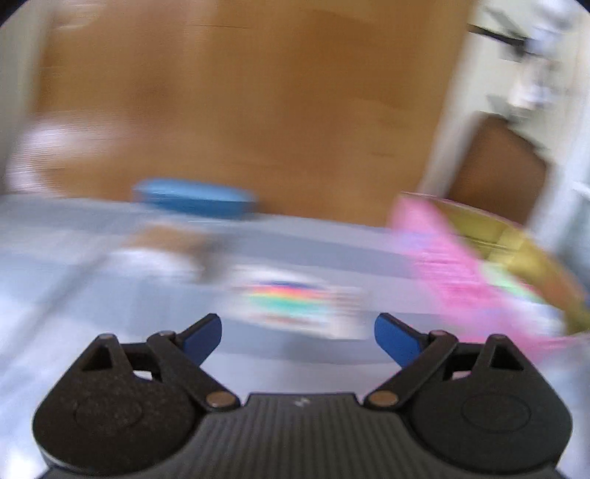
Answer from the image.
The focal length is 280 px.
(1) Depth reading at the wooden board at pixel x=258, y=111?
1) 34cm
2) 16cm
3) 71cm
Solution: 1) 34cm
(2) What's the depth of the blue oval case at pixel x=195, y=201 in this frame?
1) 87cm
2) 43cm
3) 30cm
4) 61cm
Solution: 3) 30cm
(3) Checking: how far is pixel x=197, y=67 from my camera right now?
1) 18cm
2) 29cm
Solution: 2) 29cm
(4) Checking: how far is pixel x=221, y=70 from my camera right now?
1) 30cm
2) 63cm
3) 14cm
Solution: 1) 30cm
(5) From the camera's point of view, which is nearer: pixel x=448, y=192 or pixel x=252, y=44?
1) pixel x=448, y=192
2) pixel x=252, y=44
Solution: 2) pixel x=252, y=44
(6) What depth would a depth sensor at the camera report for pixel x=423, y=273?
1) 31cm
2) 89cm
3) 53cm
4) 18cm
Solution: 1) 31cm
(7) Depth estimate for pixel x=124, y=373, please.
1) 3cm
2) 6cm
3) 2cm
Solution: 2) 6cm
